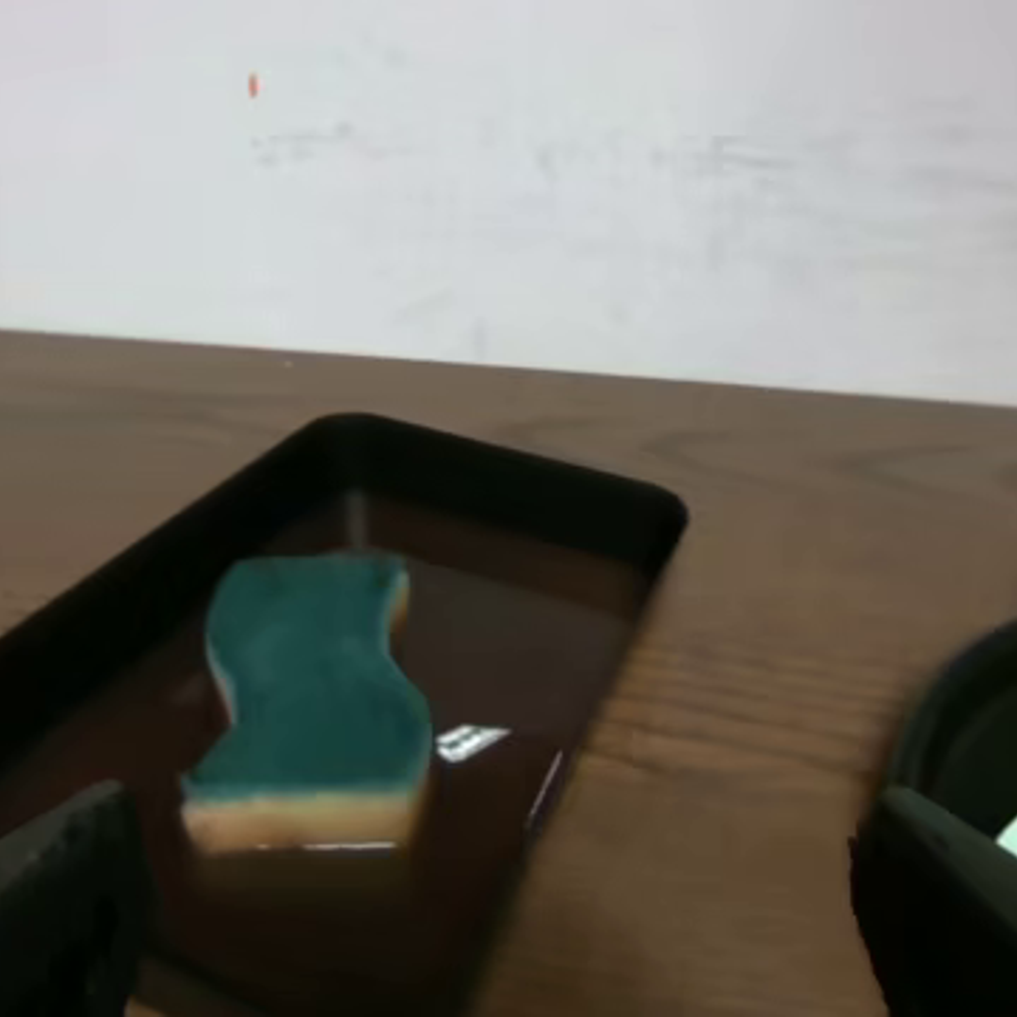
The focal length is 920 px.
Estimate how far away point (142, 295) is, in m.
0.612
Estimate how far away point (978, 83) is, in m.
0.507
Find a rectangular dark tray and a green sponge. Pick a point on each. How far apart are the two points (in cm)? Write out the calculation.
Rectangular dark tray: at (538, 538), depth: about 43.4 cm
Green sponge: at (312, 775), depth: about 27.4 cm
Gap across the image: about 9.9 cm
Depth gap = 43.4 - 27.4 = 16.0 cm
Total distance = sqrt(gap across the image^2 + depth gap^2) = sqrt(9.9^2 + 16.0^2) = 18.8 cm
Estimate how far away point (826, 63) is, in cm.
50.8
